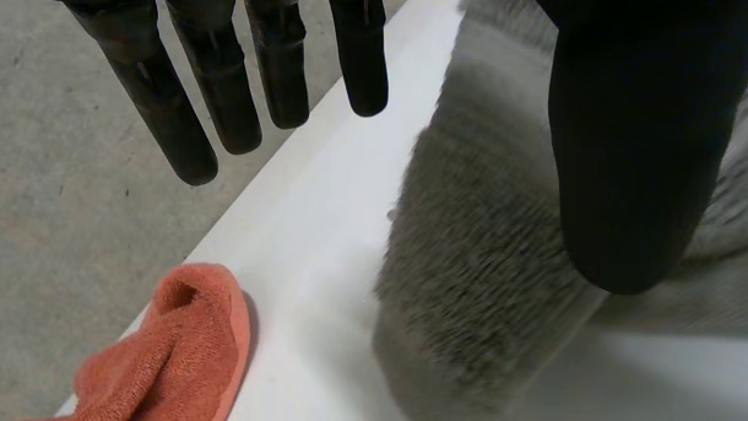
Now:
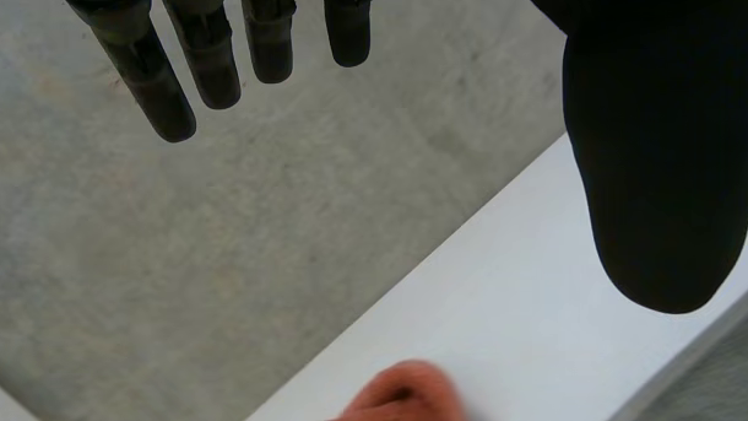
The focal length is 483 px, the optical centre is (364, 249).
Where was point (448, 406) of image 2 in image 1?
[227, 298]
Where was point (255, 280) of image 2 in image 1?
[63, 224]
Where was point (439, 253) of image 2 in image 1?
[270, 168]
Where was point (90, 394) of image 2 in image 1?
out of view
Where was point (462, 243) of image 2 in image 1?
[290, 153]
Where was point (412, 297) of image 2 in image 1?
[241, 215]
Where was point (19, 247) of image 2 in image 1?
out of view
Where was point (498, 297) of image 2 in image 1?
[307, 192]
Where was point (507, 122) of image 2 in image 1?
[325, 22]
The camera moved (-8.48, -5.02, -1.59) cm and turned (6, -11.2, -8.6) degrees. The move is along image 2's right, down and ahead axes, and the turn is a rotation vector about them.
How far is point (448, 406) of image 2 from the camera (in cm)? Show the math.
Match in image 1: (227, 298)
Lens distortion: small
With the camera's turn undone = (227, 298) rotated by (-6, 11.2, 8.6) degrees = (314, 333)
Parallax in x = 314 - 448 = -134 px
Pixels from centre = 314 - 364 = -50 px
Depth = (focal length × move right - pixels from centre × move ahead) / parallax = (483 × (-8.48) - (-50) × (-1.59)) / (-134) = (-4095.84 - 79.5) / (-134) = -4175.34 / (-134) = 31.2 cm
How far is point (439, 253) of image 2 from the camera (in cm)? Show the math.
Match in image 1: (270, 168)
Lens distortion: small
With the camera's turn undone = (270, 168) rotated by (-6, 11.2, 8.6) degrees = (375, 214)
Parallax in x = 375 - 439 = -64 px
Pixels from centre = 375 - 364 = 11 px
Depth = (focal length × move right - pixels from centre × move ahead) / parallax = (483 × (-8.48) - 11 × (-1.59)) / (-64) = (-4095.84 - (-17.49)) / (-64) = -4078.35 / (-64) = 63.7 cm
